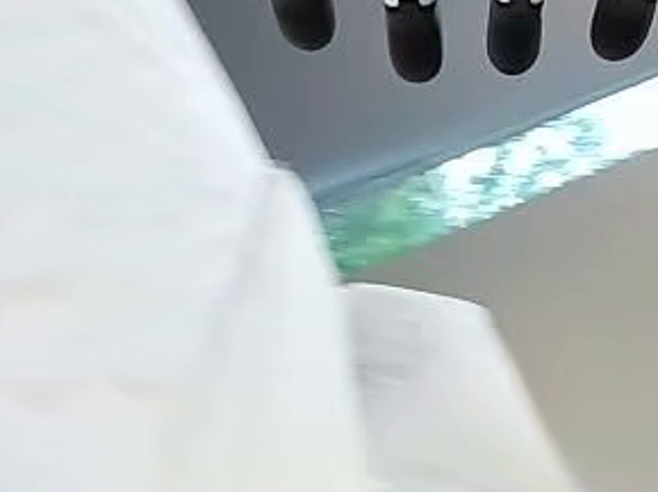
In this image, which is closer: pixel (x=19, y=260) or pixel (x=217, y=449)? Answer in a sentence.
Depth-wise, of pixel (x=19, y=260) and pixel (x=217, y=449), the nearer is pixel (x=19, y=260).
How far away does pixel (x=114, y=381) sit from the point where this was shot? Answer in a sentence.
The distance between the camera and pixel (x=114, y=381) comes out to 0.449m.
i need the depth for pixel (x=64, y=347)
Answer in a sentence.
The camera sees pixel (x=64, y=347) at a depth of 0.424m.
Estimate, in the real 3D scene, the distance from pixel (x=114, y=381) to pixel (x=217, y=449). Answer in a sentence.
The straight-line distance between pixel (x=114, y=381) and pixel (x=217, y=449) is 0.090m.
Judging from the image, how far is pixel (x=64, y=347) from pixel (x=19, y=260)? Answer in a sentence.
A string stretched from pixel (x=64, y=347) to pixel (x=19, y=260) would measure 0.052m.
